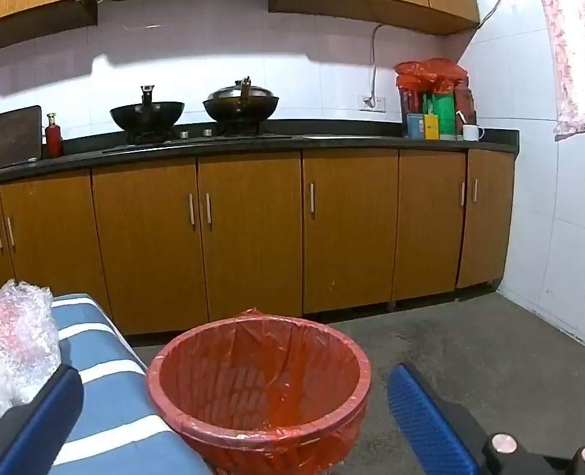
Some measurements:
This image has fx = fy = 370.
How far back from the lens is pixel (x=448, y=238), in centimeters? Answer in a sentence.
The depth of pixel (x=448, y=238) is 158.8 centimeters.
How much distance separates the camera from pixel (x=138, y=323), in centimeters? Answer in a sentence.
Seen from the camera, pixel (x=138, y=323) lies at a depth of 130.3 centimeters.
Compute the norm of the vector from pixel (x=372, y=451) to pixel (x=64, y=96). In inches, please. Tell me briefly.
Straight-line distance, pixel (x=372, y=451) to pixel (x=64, y=96): 77.6 inches.
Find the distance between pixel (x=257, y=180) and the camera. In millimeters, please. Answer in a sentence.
From the lens, pixel (x=257, y=180) is about 1300 millimeters away.
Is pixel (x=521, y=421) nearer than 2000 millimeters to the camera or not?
Yep
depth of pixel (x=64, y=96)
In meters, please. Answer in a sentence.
Pixel (x=64, y=96) sits 1.484 meters from the camera.
